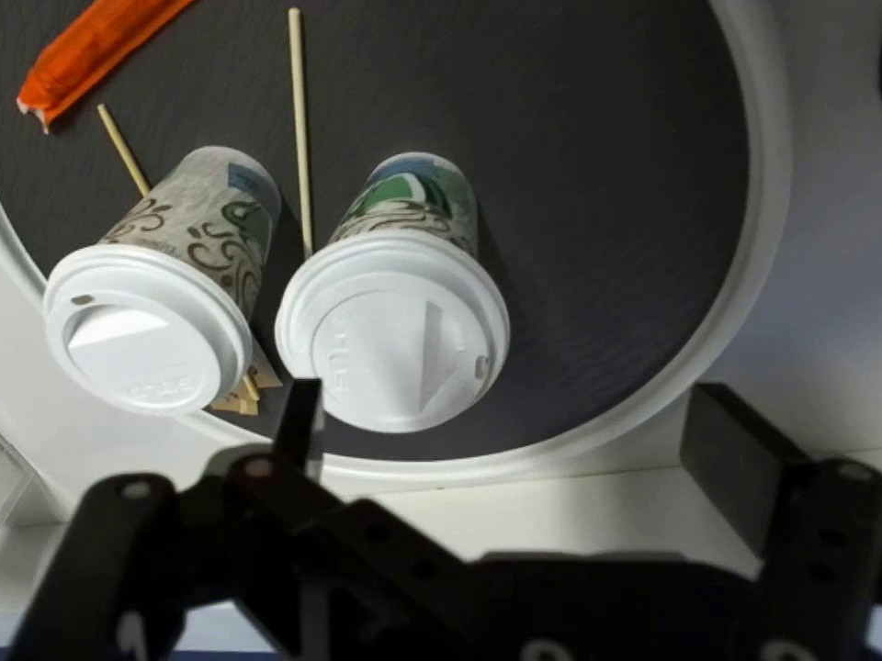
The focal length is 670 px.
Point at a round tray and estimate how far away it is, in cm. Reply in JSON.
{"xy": [602, 108], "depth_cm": 30.7}
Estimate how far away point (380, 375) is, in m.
0.263
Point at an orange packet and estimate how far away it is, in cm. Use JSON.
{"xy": [71, 79], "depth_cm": 33.5}
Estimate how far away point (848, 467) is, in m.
0.115
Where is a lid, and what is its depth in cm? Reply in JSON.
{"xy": [393, 319], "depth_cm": 24.9}
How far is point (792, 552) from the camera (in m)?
0.088
